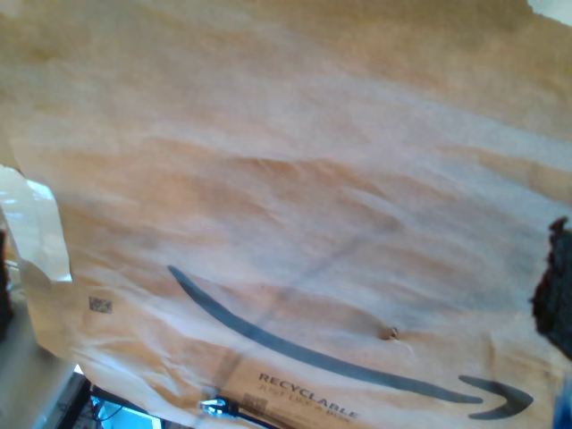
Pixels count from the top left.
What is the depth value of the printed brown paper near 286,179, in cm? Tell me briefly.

In camera coordinates, the printed brown paper near 286,179 has a depth of 27.2 centimeters.

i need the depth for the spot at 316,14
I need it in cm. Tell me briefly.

Along the camera's viewing axis, the spot at 316,14 is 17.8 centimeters out.

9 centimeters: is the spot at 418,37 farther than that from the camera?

yes

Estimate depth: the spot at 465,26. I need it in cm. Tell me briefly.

The distance from the camera to the spot at 465,26 is 16.9 centimeters.

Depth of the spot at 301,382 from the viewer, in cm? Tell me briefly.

Measured from the camera, the spot at 301,382 is 45.3 centimeters away.

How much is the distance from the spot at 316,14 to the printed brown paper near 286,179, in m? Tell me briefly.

Between the spot at 316,14 and the printed brown paper near 286,179, the distance is 0.105 meters.

